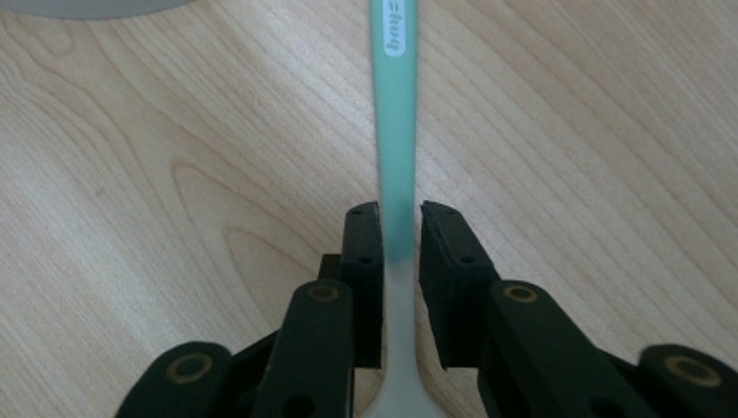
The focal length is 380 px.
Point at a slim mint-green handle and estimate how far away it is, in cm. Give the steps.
Pixel: (389, 100)
Edge pixels: (378, 131), (415, 131)
Size in the image = 415 - 378 = 37 px
Actual size ~ 1.2 cm
Distance from the camera = focal length * actual size / size in the image = 380 * 1.2 / 37 = 12.3 cm
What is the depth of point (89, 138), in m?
0.129
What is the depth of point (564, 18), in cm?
12.8
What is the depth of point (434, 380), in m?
0.131
